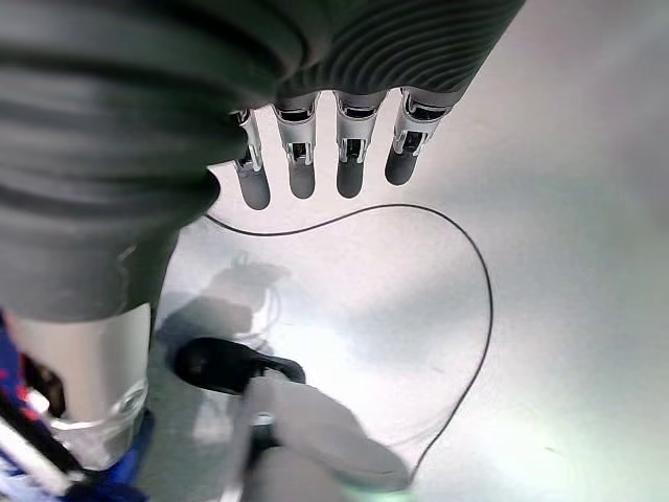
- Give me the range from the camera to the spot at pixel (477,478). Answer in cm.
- 55.0 centimeters, roughly.
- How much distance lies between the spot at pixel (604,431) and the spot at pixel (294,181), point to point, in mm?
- Around 791 millimeters.
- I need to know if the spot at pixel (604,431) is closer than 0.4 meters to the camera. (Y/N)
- N
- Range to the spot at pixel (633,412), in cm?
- Its depth is about 63.6 centimeters.
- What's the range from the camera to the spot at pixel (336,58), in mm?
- I'd say 66 millimeters.
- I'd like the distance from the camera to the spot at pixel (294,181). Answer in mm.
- Approximately 184 millimeters.
